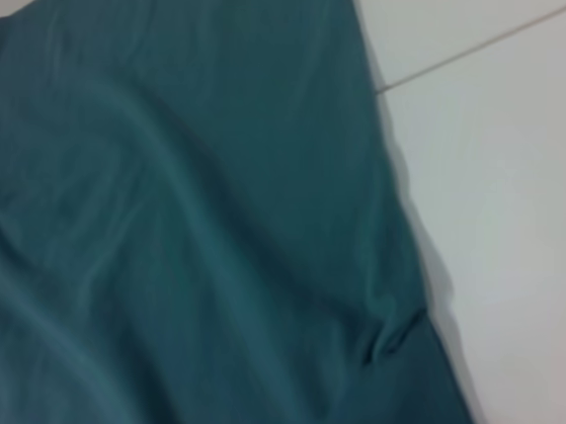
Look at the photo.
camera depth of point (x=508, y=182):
9.9 inches
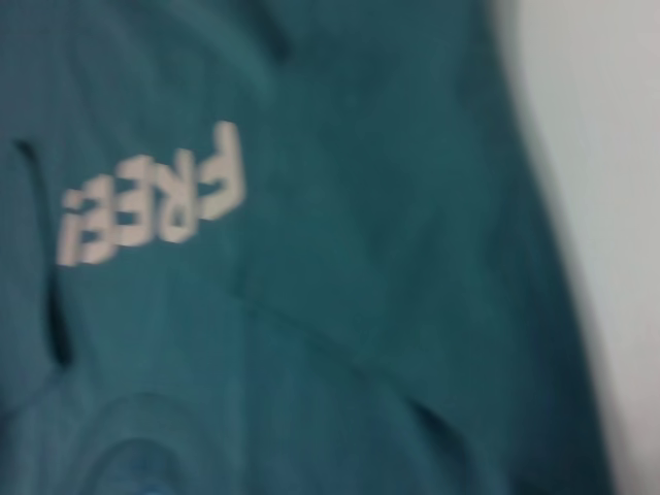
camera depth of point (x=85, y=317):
15.5 inches
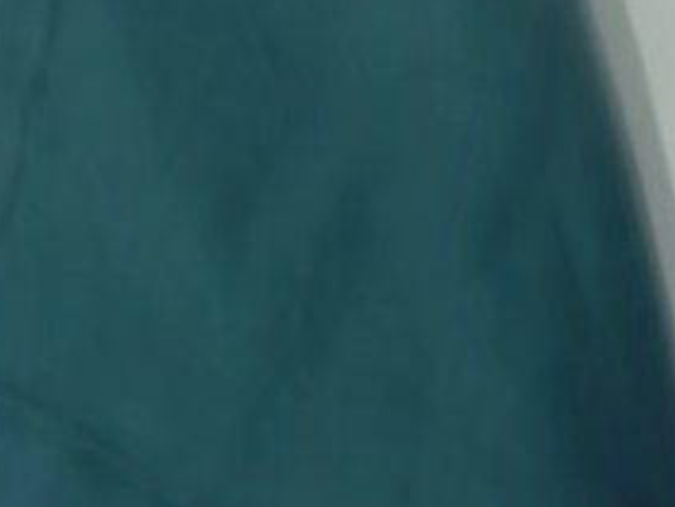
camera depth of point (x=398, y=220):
9.2 inches
